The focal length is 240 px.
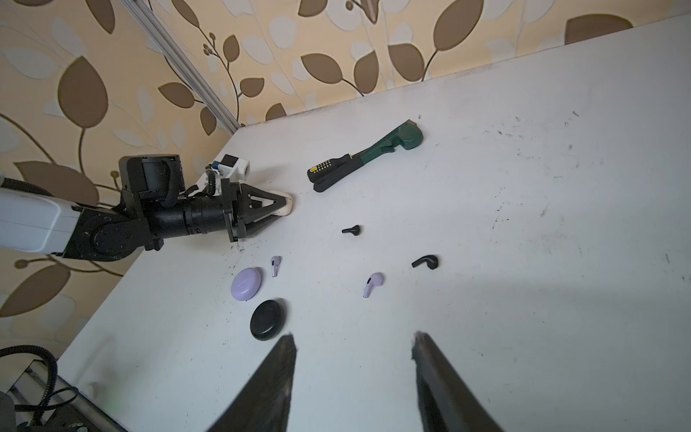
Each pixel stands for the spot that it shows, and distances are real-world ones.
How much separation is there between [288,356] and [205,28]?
0.854 m

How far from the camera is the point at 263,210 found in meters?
0.426

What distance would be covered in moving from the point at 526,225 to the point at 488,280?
0.081 meters

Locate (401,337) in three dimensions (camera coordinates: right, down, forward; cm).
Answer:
(5.3, 13.3, 26.8)

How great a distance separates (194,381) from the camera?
334 mm

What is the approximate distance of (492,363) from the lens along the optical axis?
0.744 feet

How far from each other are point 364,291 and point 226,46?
740mm

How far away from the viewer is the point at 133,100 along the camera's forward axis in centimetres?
64.6

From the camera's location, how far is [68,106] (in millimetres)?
543

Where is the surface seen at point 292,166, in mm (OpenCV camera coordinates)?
(-144, -93, 567)

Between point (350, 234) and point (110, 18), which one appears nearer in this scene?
point (350, 234)

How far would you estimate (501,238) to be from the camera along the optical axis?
0.291 meters

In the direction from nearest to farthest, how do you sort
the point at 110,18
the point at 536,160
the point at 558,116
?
the point at 536,160 → the point at 558,116 → the point at 110,18

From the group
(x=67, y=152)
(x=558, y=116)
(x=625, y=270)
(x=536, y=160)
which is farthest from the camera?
(x=67, y=152)

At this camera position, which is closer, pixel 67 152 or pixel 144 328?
pixel 144 328

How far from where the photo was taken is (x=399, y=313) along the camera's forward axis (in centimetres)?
28.5

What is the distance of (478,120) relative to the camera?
426mm

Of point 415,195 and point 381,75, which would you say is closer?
point 415,195

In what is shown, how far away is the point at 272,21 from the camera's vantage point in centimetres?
59.4

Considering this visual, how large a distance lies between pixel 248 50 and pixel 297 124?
0.226 metres

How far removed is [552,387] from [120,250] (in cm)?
48.3

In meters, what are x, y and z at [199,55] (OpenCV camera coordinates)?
(-0.461, -0.429, 0.721)

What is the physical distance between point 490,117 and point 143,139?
85.1cm
